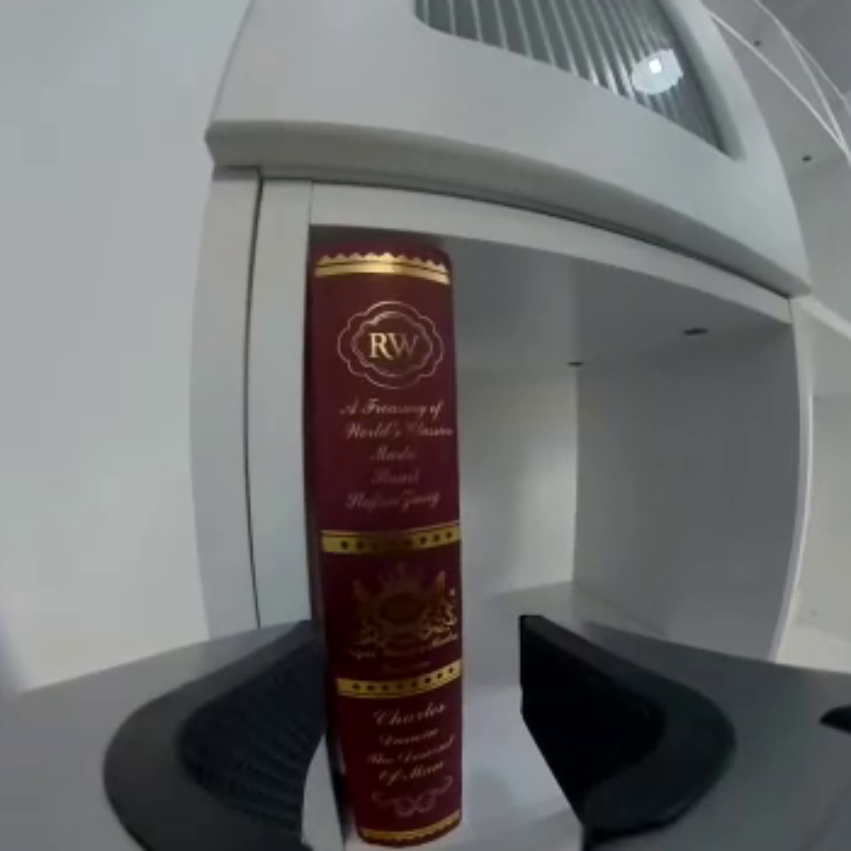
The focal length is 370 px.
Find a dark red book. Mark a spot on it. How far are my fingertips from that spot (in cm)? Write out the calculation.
Where the fingertips would meet: pixel (457, 606), depth ~ 11.0 cm
Dark red book: pixel (378, 312), depth ~ 9.9 cm
Forward = object depth - fingertip depth = 9.9 - 11.0 = -1.1 cm
Right of the fingertips ~ -2.3 cm
Down from the fingertips ~ -8.9 cm
Total distance = sqrt(forward**2 + right**2 + down**2) = sqrt((-1.1)**2 + (-2.3)**2 + (-8.9)**2) = 9.3 cm
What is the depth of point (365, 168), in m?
0.096
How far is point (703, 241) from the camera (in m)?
0.128
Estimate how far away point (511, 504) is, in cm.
37.7
